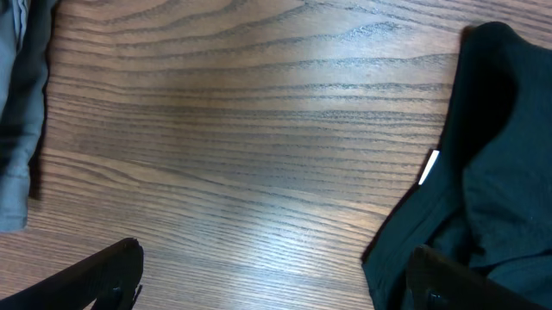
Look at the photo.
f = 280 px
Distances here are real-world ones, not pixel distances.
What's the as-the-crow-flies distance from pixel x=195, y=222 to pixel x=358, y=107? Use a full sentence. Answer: In the real scene, pixel x=195, y=222 and pixel x=358, y=107 are separated by 5.7 in, point to point.
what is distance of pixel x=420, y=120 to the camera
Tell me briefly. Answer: Measured from the camera, pixel x=420, y=120 is 7.2 in away.
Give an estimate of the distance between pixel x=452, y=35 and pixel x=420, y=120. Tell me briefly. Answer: distance from pixel x=452, y=35 to pixel x=420, y=120 is roughly 2.1 in
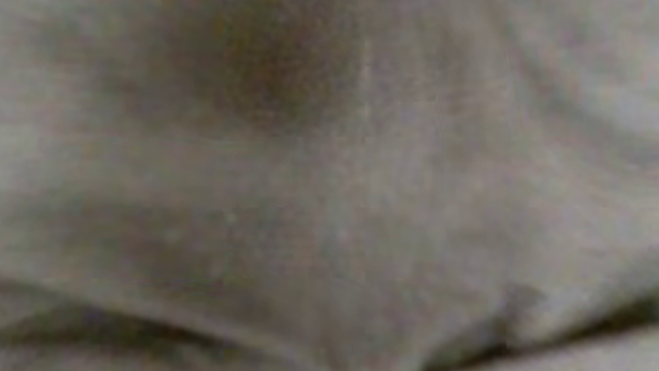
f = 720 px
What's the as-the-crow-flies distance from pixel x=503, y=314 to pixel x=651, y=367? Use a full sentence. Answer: In the real scene, pixel x=503, y=314 and pixel x=651, y=367 are separated by 1.6 in, point to point.
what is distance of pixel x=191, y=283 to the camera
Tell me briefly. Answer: Measured from the camera, pixel x=191, y=283 is 6.8 in away.
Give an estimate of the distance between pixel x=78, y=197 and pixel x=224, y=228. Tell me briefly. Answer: distance from pixel x=78, y=197 to pixel x=224, y=228 is roughly 1.4 in
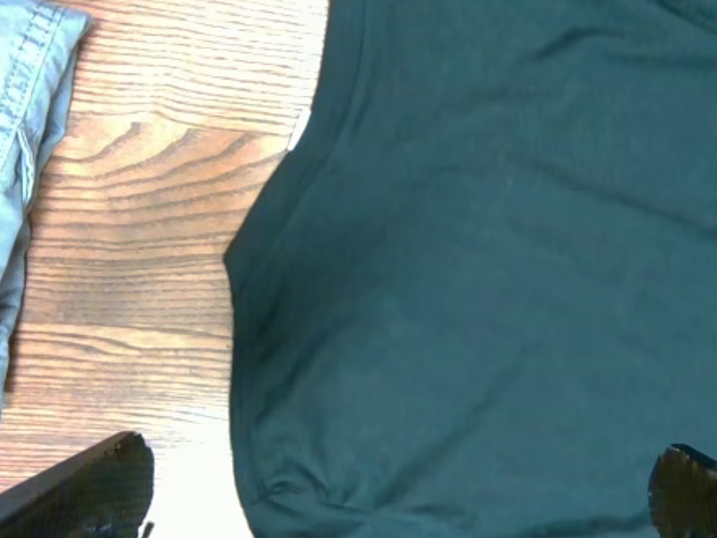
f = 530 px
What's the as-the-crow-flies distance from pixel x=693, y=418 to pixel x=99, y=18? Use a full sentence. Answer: In the real scene, pixel x=693, y=418 and pixel x=99, y=18 are separated by 18.4 in, point to point.
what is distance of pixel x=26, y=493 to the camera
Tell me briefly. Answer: Measured from the camera, pixel x=26, y=493 is 2.8 in away.
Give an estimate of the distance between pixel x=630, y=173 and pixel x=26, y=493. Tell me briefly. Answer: distance from pixel x=630, y=173 to pixel x=26, y=493 is roughly 14.0 in
